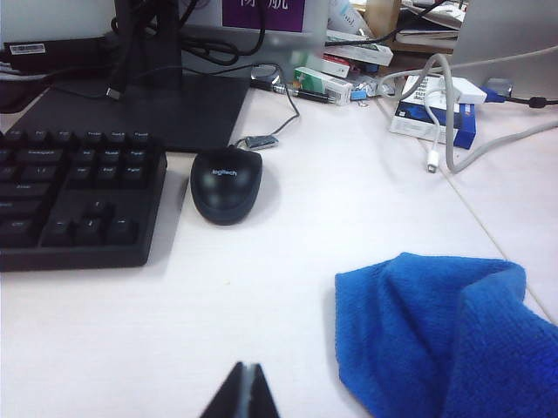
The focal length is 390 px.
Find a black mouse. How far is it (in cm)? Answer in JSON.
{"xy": [227, 183], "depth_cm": 32.2}
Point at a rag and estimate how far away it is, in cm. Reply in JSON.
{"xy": [445, 335], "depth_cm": 22.2}
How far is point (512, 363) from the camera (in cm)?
15.5
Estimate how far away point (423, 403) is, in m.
0.203
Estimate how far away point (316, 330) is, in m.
0.251
